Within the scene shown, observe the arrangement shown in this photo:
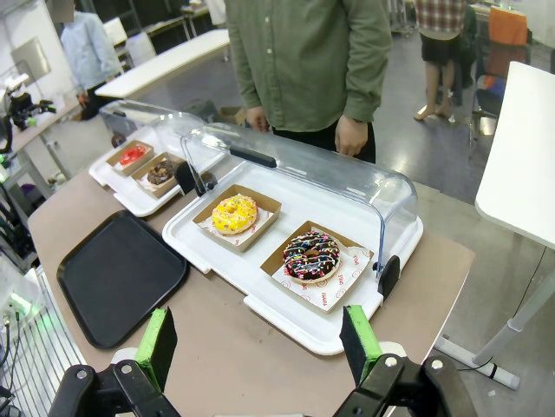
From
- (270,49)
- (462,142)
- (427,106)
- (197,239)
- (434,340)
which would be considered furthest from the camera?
(427,106)

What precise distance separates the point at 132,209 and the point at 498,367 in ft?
4.496

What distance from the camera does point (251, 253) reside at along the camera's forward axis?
1.906 ft

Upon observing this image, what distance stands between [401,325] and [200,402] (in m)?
0.322

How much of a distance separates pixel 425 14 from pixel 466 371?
2118 millimetres

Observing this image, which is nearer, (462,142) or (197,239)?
(197,239)

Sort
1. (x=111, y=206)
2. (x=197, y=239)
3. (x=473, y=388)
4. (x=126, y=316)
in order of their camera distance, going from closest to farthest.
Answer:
(x=126, y=316), (x=197, y=239), (x=111, y=206), (x=473, y=388)

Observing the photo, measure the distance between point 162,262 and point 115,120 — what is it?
0.552 meters

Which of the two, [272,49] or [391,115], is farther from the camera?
[391,115]

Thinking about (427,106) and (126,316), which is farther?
(427,106)

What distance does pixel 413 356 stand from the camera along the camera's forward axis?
1.276 ft

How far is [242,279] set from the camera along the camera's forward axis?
541 mm

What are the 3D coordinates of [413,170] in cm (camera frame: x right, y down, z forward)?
(89.9, -29.3, 193.7)

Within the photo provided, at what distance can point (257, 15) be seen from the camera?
65.9cm

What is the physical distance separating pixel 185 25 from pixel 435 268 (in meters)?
5.005

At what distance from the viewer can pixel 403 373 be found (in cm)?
8.7

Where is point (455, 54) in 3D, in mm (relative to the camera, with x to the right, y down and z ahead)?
(1326, -1195, 1856)

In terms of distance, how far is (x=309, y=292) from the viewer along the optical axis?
0.482m

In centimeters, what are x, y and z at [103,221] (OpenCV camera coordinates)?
(-45.5, 1.8, 73.3)

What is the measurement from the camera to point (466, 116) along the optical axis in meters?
2.277

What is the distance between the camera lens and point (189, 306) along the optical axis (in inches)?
20.68

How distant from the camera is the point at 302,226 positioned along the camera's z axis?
0.557 meters

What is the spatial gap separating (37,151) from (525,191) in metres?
4.438
